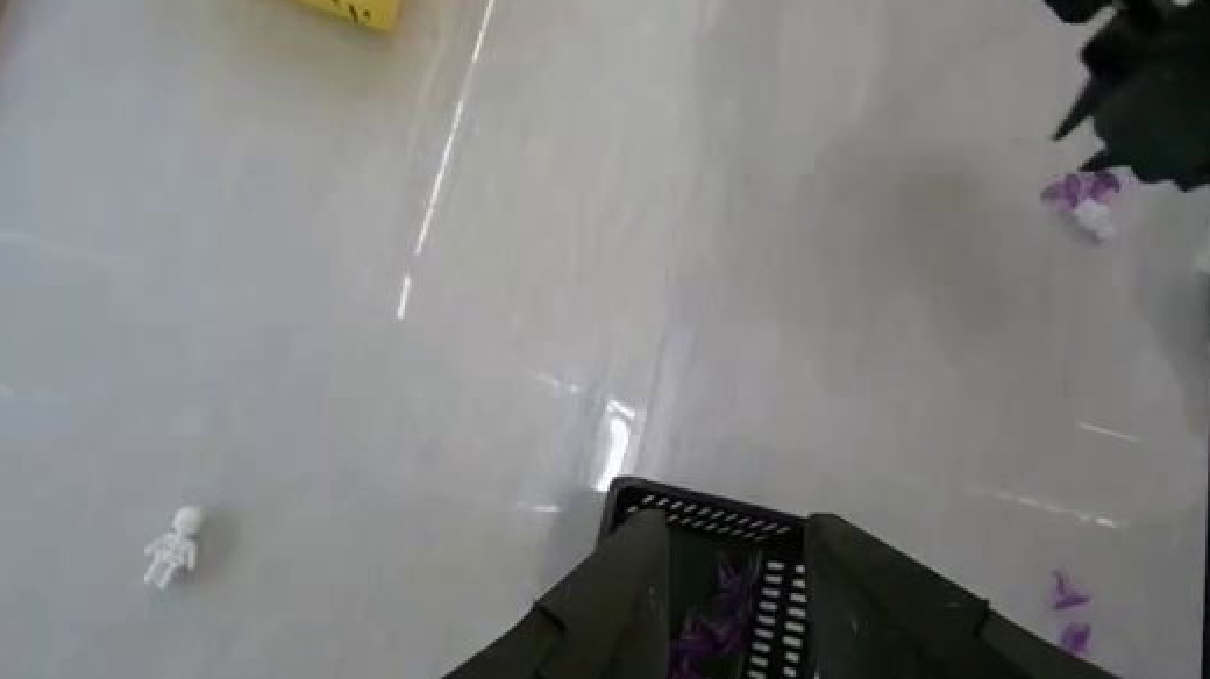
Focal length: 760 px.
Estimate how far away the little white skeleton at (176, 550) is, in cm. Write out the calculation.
True size ≈ 3.4 cm
Edge pixels: (149, 582), (204, 519)
Apparent size = sqrt((204 - 149)^2 + (582 - 519)^2) = 84 px
Depth = focal length * true size / apparent size = 760 * 3.4 / 84 = 30.8 cm
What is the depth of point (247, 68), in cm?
35.8
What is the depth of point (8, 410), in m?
0.312
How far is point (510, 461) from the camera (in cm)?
37.1
